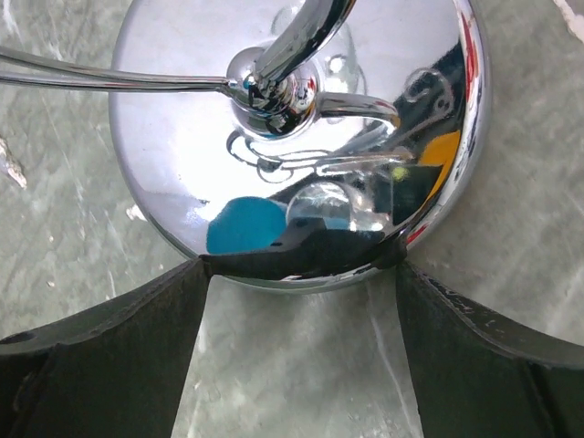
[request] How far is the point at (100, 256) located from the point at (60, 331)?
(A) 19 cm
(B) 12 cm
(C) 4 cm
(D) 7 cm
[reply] B
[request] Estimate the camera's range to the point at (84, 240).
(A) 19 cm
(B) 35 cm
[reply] A
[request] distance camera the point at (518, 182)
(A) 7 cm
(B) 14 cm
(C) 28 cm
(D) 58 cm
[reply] B
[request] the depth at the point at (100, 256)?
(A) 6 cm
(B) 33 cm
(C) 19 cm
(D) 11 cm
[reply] C
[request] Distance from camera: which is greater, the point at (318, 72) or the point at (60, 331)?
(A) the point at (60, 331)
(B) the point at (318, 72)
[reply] B
